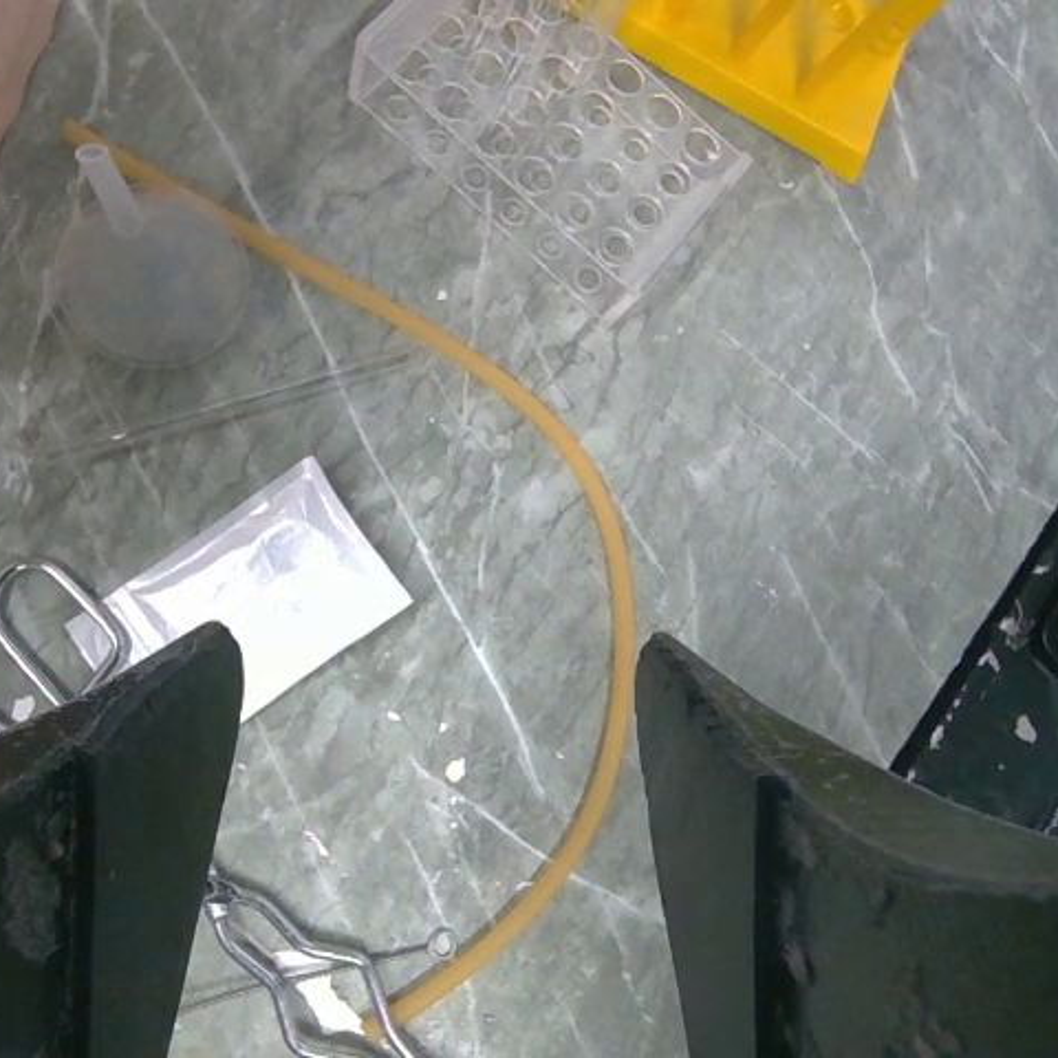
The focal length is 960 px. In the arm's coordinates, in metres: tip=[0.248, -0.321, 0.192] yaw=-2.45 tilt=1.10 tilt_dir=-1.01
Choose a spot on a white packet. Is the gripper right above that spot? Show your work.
White packet: at (281, 574)
Spot straight below the gripper: (329, 686)
Error right in the picture ≈ -0.018 m
Error up in the picture ≈ 0.036 m
Picture right, in the arm's axes = (cos(yaw), sin(yaw)) = (cos(-2.45), sin(-2.45)) = (-0.770, -0.638)
Picture up, in the arm's axes = (-sin(yaw), cos(yaw)) = (0.638, -0.770)
Move = error right · picture right + error up · picture up = -0.018 · (-0.770, -0.638) + 0.036 · (0.638, -0.770) = (0.037, -0.016) m
Target = tip + move = (0.248, -0.321) + (0.037, -0.016) = (0.285, -0.337) m
Length of the move = √(0.037² + (-0.016)²) = 0.040 m
Lined up (within 0.02 m)? 0.040 ≥ 0.02, so no
